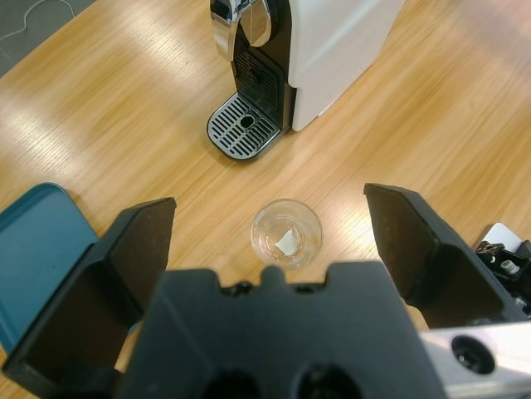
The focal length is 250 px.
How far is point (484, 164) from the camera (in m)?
0.340
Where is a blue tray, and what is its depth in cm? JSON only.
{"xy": [45, 232], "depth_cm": 32.5}
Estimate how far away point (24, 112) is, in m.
0.362
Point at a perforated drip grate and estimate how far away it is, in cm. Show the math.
Pixel: (241, 129)
Opposite edges: (218, 109), (262, 150)
Span in the image = √((262 - 218)² + (150 - 109)²) = 60 px
Actual span ≈ 8.3 cm
Depth = focal length · actual span / span in the image = 250 · 8.3 / 60 = 34.6 cm
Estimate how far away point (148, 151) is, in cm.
34.9
